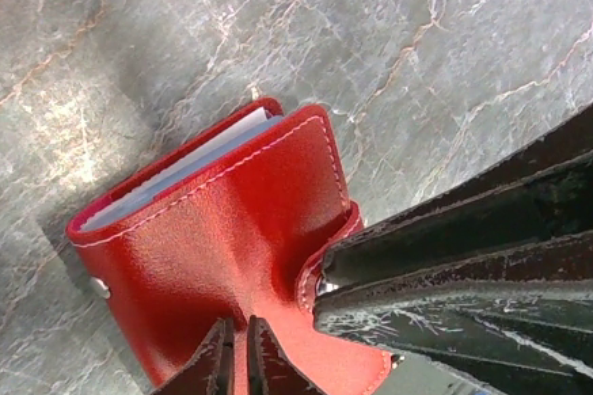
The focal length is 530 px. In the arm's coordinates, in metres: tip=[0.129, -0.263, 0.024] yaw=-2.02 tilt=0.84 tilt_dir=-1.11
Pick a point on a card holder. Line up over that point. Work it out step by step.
Card holder: at (225, 236)
Where the gripper would land: (206, 317)
Offset right in the image ≈ -0.005 m (measured parallel to the ground, though from here the point appears right of the landing spot)
Offset up in the image ≈ 0.028 m
Image right, in the arm's axes = (cos(yaw), sin(yaw)) = (cos(-2.02), sin(-2.02)) = (-0.434, -0.901)
Image up, in the arm's axes = (-sin(yaw), cos(yaw)) = (0.901, -0.434)
Move = offset right × image right + offset up × image up = -0.005 × (-0.434, -0.901) + 0.028 × (0.901, -0.434) = (0.027, -0.008) m
New position = tip + move = (0.129, -0.263) + (0.027, -0.008) = (0.156, -0.271) m
Length of the move = √(0.027² + (-0.008)²) = 0.028 m
Lined up before moving (within 0.02 m)? 0.028 ≥ 0.02, so no
